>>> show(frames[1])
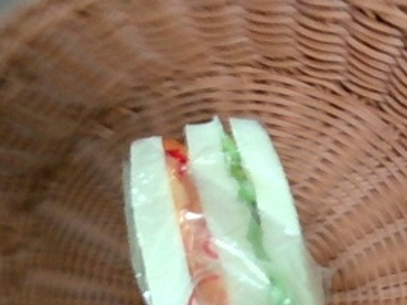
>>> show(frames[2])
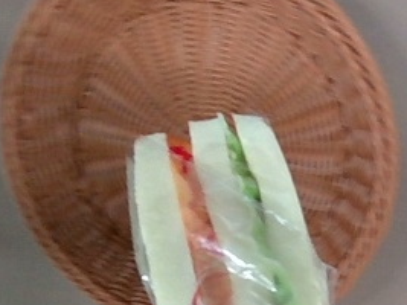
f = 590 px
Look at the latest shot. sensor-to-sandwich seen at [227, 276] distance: 155mm
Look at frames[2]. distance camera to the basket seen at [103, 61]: 485mm
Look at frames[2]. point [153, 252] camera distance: 165mm
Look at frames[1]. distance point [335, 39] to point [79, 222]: 146mm
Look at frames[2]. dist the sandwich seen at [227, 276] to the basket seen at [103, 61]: 354mm
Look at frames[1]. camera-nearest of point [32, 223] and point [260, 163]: Point [260, 163]
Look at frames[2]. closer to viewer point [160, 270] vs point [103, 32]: Point [160, 270]
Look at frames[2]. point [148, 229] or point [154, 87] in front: Point [148, 229]
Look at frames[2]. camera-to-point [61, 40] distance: 465mm
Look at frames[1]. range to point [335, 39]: 245mm
